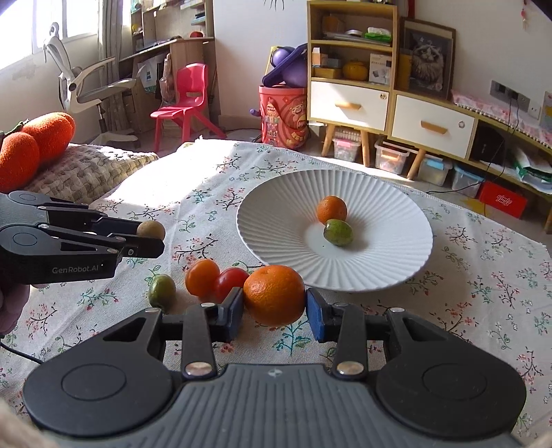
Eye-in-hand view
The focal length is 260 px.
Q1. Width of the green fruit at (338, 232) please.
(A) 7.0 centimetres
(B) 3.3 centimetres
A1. B

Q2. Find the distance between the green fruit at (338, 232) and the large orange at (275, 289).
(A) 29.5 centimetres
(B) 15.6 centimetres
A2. B

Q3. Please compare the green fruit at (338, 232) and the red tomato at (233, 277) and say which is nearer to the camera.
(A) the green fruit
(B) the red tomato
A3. B

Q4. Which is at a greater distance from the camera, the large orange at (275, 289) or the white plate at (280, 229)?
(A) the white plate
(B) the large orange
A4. A

